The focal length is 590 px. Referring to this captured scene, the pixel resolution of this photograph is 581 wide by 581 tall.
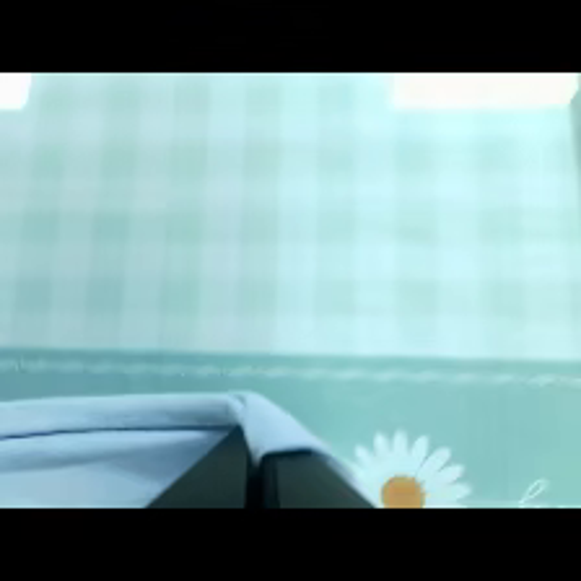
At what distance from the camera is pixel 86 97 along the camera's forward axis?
683 mm

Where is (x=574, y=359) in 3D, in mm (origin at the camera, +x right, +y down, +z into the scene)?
(302, 33, 559)

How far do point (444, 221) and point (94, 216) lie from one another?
371 millimetres

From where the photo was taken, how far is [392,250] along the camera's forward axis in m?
0.604

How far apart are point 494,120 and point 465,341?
23.9 centimetres

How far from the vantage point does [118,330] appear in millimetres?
614

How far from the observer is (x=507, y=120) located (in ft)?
2.036

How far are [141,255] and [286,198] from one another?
0.543 feet

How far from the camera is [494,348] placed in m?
0.567

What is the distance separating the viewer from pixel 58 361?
0.612m

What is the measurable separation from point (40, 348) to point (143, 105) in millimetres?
297

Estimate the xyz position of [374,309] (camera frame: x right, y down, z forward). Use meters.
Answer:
(0.122, -0.014, 0.589)

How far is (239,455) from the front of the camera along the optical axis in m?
0.165

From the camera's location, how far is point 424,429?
555mm

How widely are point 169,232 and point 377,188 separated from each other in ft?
0.734

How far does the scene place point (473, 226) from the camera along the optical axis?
1.976 feet

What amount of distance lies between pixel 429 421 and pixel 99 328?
13.40 inches

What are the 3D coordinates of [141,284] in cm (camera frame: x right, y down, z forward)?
(-11.6, -4.2, 62.3)
